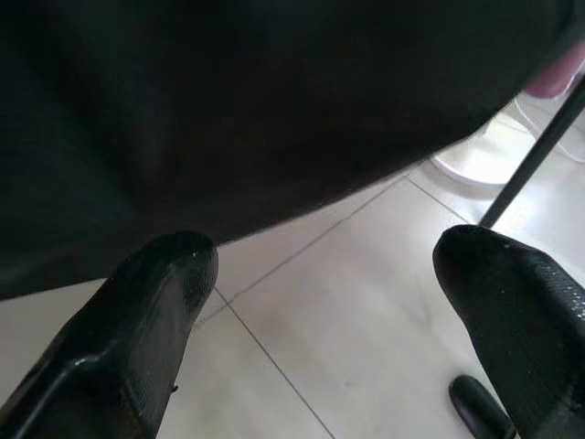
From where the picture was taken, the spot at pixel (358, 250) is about 86.2 cm away.
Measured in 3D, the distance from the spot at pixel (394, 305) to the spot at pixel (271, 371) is 28.7 cm.
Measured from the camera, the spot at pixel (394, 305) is 77.7 cm away.
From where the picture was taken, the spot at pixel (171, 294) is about 7.2 cm away.
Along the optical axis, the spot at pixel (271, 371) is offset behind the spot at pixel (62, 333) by 64.1 cm.
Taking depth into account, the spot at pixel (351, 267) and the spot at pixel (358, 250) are 4.8 cm apart.
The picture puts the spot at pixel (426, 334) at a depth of 73.5 cm.
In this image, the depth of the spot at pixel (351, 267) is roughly 83.9 cm.
